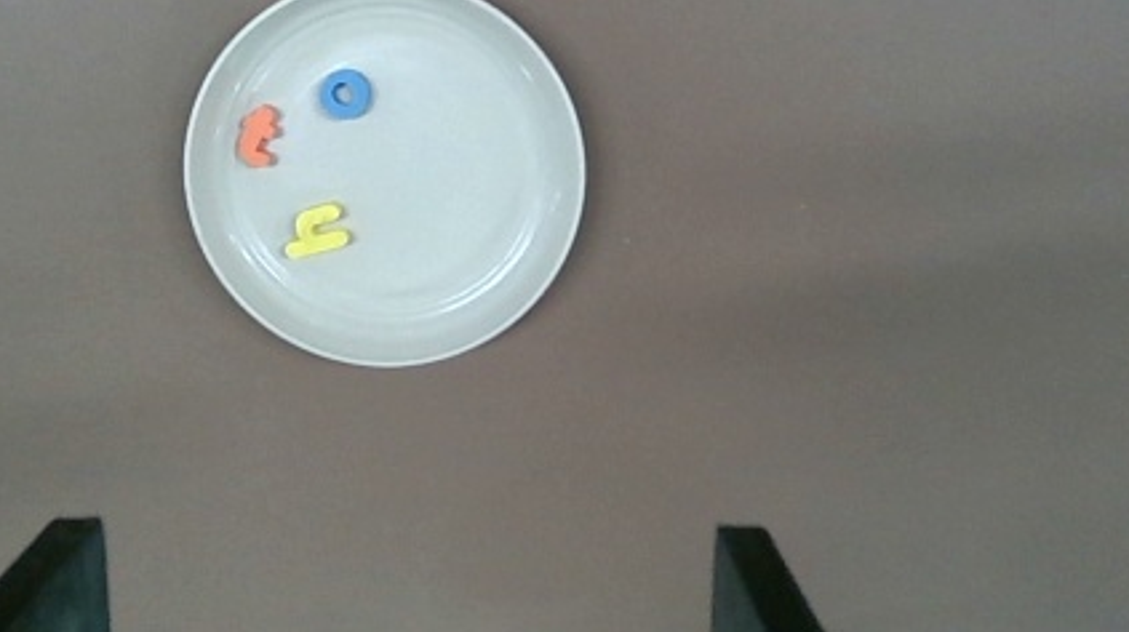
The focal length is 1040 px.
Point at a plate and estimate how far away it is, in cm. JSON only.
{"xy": [383, 148], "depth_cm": 53.0}
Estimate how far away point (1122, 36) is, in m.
0.52
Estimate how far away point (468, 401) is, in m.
0.56
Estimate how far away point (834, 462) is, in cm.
56.6
